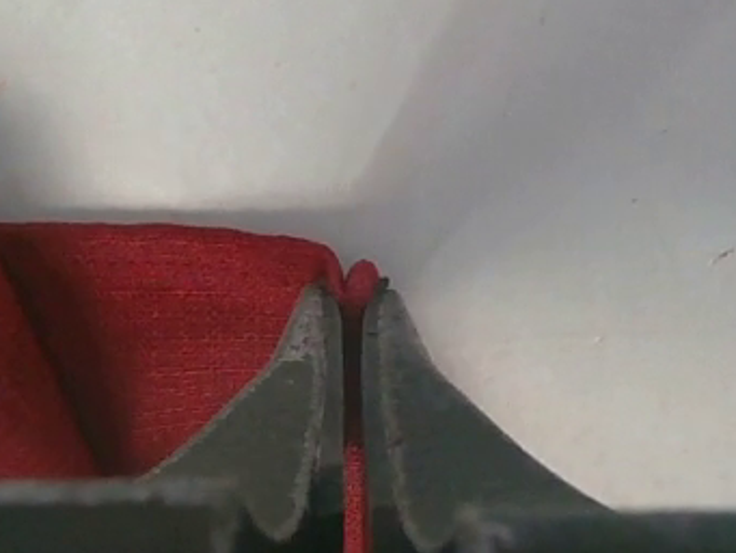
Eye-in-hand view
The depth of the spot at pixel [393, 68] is 0.146 metres.
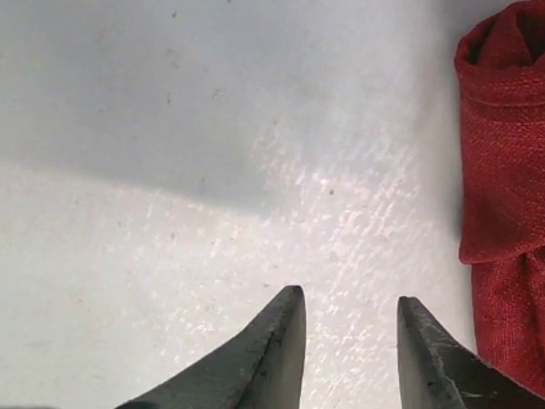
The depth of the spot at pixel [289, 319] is 0.122 metres.
